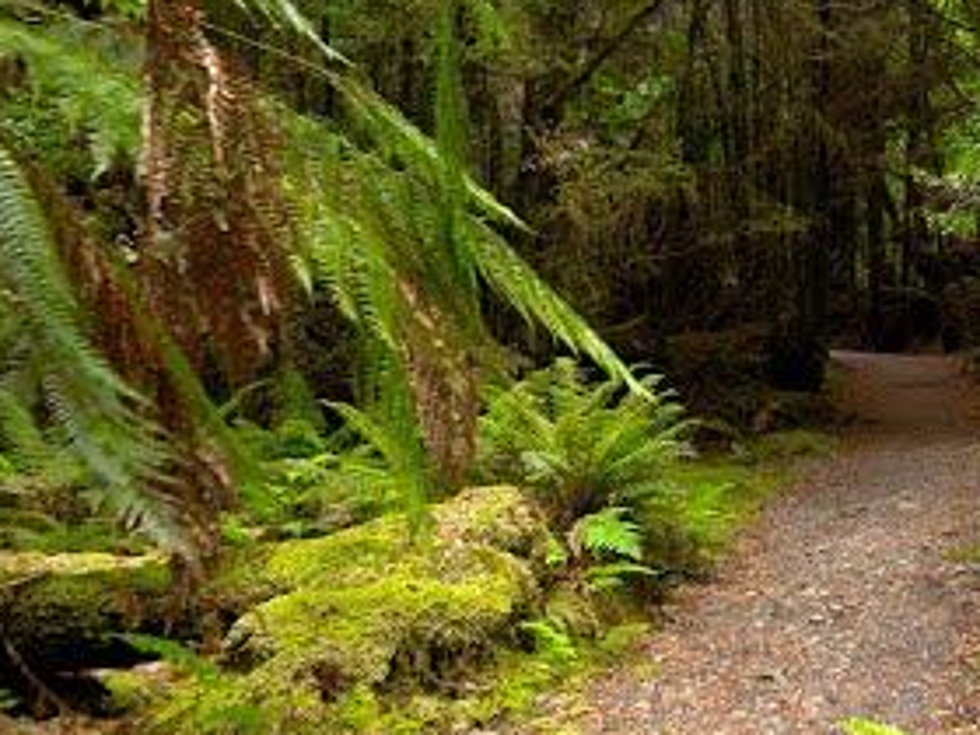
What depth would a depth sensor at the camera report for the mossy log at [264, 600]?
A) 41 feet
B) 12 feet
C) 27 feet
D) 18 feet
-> B
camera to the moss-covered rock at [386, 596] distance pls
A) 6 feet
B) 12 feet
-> B
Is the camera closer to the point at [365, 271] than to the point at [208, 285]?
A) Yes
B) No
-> B
